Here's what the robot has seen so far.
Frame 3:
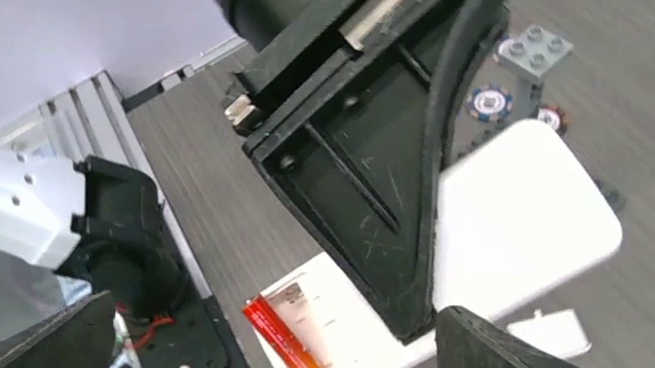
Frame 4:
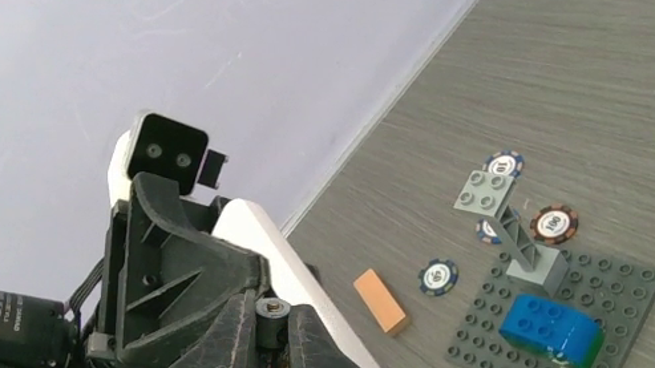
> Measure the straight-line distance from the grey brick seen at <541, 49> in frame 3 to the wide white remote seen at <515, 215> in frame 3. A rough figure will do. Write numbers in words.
twenty-two centimetres
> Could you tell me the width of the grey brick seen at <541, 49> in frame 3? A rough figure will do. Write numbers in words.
four centimetres
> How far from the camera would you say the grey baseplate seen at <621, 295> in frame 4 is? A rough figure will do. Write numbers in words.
forty-three centimetres
